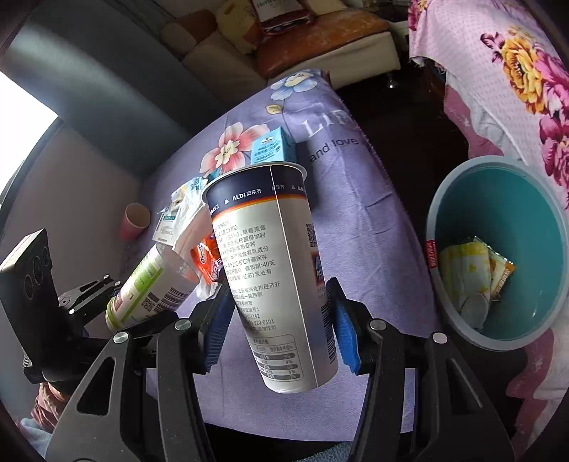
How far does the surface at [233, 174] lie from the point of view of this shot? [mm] About 92 mm
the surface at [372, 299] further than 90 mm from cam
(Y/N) Y
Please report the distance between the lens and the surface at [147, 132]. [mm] About 531 mm
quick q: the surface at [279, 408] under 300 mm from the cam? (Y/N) Y
